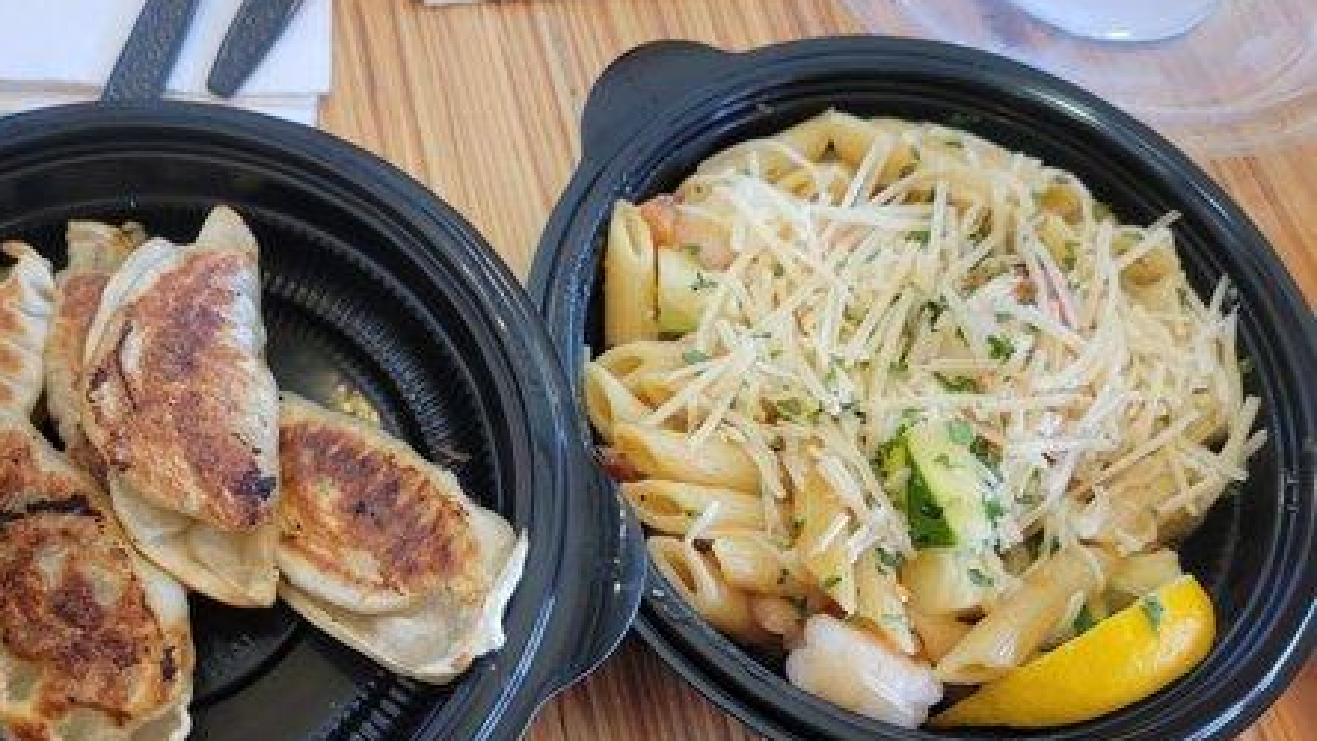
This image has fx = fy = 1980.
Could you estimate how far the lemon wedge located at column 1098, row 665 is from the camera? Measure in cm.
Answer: ~44.1 cm.
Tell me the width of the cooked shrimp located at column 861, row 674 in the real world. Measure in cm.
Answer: ~1.7 cm.
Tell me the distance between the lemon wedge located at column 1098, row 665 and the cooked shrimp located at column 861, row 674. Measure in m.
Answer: ~0.053 m.
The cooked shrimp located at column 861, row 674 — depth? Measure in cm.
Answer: ~44.3 cm.
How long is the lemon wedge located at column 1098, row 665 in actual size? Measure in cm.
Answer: ~6.7 cm.
